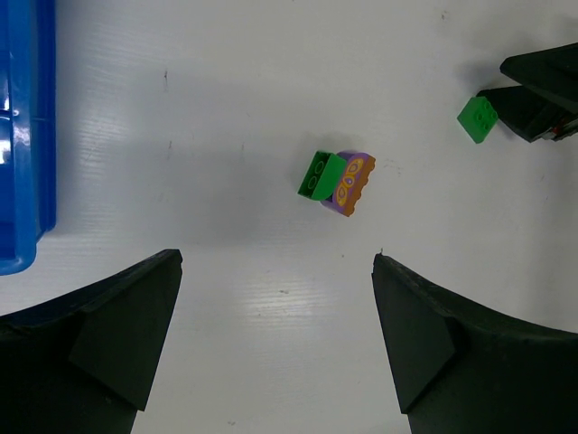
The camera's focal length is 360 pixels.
Still short of the green block at (x=479, y=117) after the jaws advance 20 inches straight ahead?
no

How much do the fingers need to go left or right to get in line with the blue container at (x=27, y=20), in inches? Just the number. Positive means right.
-5.2

To grab the green block at (x=479, y=117), do I steer left or right?
right

